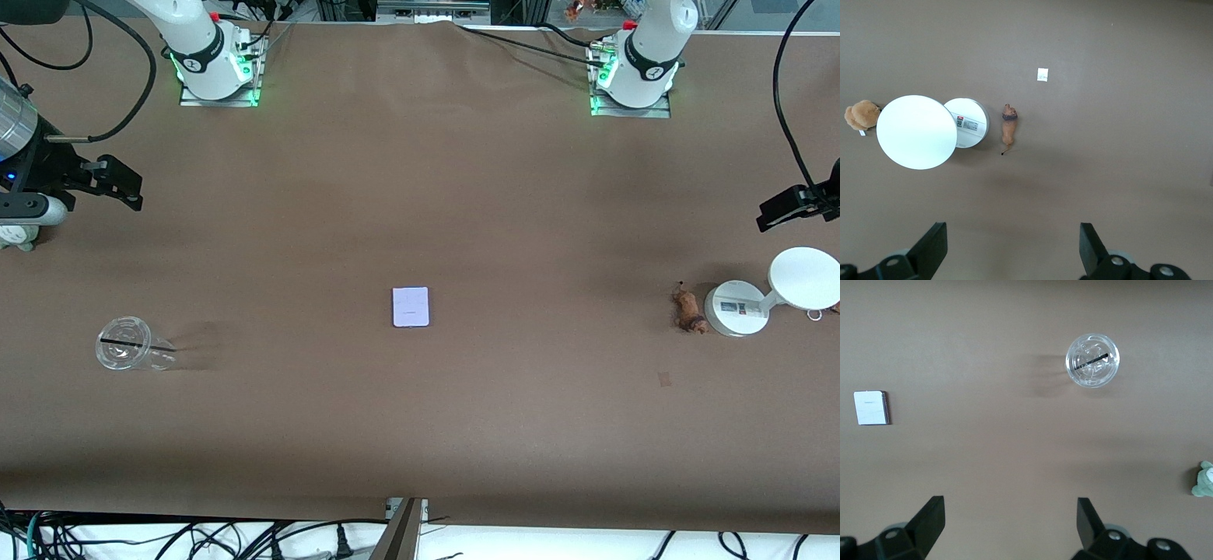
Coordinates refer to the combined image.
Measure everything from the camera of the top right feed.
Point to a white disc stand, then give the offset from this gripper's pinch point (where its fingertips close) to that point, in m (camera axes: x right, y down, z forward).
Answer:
[916, 132], offset (-0.159, -0.078, 0.177)

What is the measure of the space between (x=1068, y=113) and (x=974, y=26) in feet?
0.99

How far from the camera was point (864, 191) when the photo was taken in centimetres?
59.5

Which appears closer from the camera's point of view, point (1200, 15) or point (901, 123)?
point (901, 123)

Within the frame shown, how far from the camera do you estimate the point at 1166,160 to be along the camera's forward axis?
57.2cm

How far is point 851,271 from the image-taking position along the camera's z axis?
0.10 meters

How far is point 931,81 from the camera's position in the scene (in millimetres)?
544

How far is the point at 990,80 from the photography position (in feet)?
1.78

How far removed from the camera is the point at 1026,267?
62.8cm

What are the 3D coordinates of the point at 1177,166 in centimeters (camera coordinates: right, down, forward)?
(38.1, 6.1, 57.4)

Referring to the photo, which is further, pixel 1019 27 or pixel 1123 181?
pixel 1123 181

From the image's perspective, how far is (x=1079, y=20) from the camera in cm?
51.7

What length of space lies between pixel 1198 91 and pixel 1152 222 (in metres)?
0.35

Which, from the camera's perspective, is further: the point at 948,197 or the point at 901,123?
the point at 948,197

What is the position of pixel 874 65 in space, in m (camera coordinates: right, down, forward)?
(-0.370, -0.185, 0.539)

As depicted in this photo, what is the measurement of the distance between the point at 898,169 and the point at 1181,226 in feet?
2.51

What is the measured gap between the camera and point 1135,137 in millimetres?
563

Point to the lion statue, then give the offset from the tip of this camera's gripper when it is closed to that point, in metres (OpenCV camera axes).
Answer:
(1010, 126), offset (-0.031, -0.099, 0.341)

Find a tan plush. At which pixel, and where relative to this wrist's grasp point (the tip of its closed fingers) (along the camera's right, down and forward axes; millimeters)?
(863, 114), offset (-370, -126, 351)

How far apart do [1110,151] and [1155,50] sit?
26.0 cm
